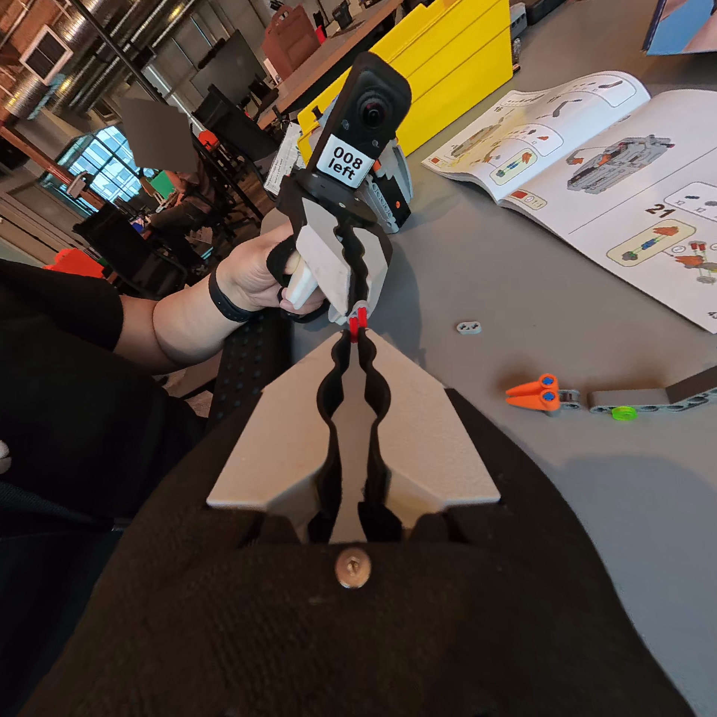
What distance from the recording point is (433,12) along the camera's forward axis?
46.4 cm

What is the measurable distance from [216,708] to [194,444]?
0.987ft

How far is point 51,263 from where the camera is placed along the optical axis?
185.86 inches

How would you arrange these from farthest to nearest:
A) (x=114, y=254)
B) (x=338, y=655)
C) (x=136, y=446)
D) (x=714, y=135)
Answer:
1. (x=114, y=254)
2. (x=136, y=446)
3. (x=714, y=135)
4. (x=338, y=655)

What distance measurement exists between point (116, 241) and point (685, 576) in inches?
106.16

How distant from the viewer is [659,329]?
0.14 m

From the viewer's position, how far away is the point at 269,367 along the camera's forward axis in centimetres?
28.2

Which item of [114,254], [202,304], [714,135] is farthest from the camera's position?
[114,254]

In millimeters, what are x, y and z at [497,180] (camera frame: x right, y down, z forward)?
(119, -153, 258)

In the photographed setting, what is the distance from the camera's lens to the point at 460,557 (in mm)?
51

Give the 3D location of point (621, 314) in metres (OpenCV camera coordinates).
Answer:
(0.138, -0.023, 0.157)

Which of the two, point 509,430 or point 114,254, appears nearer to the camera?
point 509,430

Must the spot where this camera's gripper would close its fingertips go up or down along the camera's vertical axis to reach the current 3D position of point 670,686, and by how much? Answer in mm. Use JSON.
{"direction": "down", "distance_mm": 59}

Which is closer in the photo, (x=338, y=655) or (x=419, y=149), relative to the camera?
(x=338, y=655)

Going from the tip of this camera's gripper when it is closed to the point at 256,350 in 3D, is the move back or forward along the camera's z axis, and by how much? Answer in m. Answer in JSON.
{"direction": "forward", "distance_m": 0.158}

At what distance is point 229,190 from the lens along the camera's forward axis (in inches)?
150.46

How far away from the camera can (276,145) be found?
172.7 cm

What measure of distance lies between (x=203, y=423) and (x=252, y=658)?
334mm

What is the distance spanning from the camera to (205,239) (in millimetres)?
3495

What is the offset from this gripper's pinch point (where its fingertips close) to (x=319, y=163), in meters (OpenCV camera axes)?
(-0.030, -0.147, 0.093)

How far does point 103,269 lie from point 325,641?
3.13 metres

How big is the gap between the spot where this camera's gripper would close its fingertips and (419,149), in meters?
0.40

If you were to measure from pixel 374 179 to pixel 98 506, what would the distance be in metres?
0.35

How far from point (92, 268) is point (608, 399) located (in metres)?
3.31

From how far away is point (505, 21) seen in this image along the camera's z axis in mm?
341

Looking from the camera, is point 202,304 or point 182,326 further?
point 182,326

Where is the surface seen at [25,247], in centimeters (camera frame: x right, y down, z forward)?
(-507.1, -169.0, 457.7)
